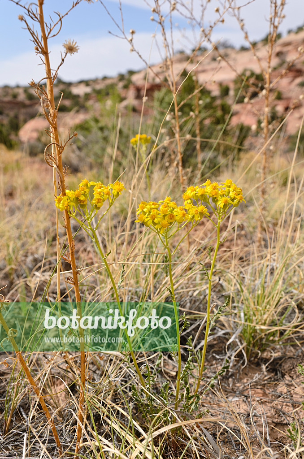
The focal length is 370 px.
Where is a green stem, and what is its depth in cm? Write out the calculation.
Position in the image: (208, 305)
Endpoints: (195, 393), (219, 215)
Size in the image = sqrt((219 - 195)^2 + (393 - 215)^2) = 180 px
Physical size ≈ 22.0 cm
Depth = focal length * physical size / size in the image = 370 * 22.0 / 180 = 45.2 cm
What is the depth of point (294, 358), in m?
0.640
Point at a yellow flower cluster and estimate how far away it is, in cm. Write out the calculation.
Position in the image: (189, 209)
Endpoints: (135, 221), (241, 191)
Size in the image = sqrt((241 - 135)^2 + (221 - 191)^2) = 110 px
Physical size ≈ 11.9 cm
Depth = focal length * physical size / size in the image = 370 * 11.9 / 110 = 40.0 cm
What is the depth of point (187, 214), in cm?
39.8
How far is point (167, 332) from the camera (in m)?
0.649
